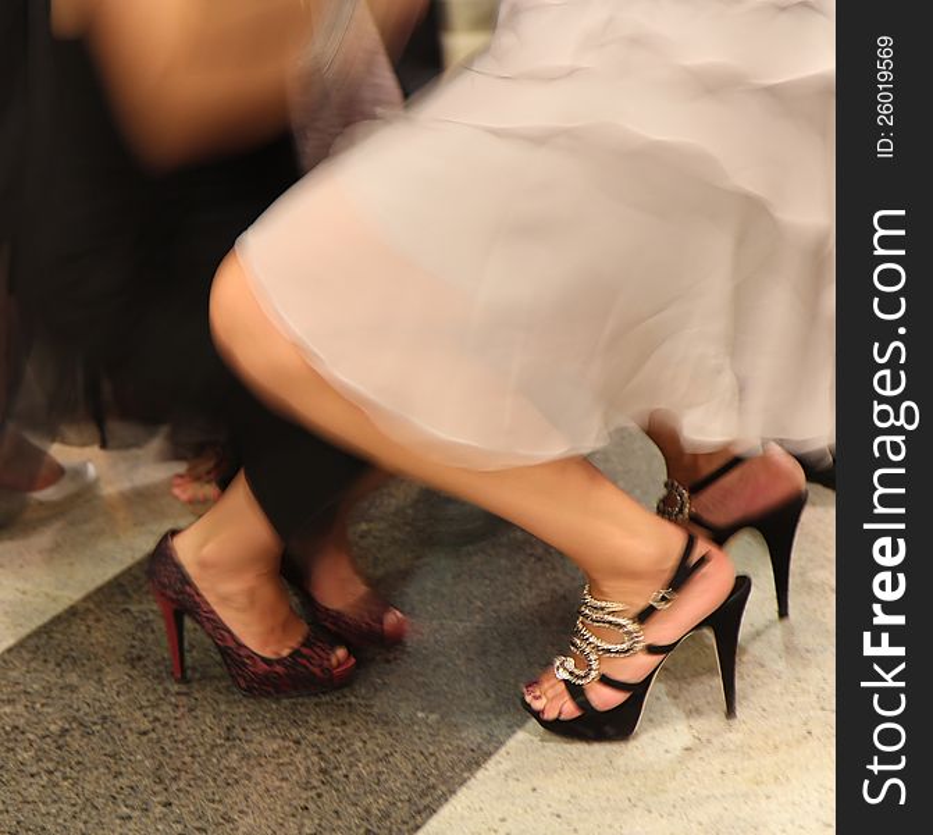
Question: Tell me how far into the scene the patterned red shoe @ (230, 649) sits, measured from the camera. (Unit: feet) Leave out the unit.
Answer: 5.1

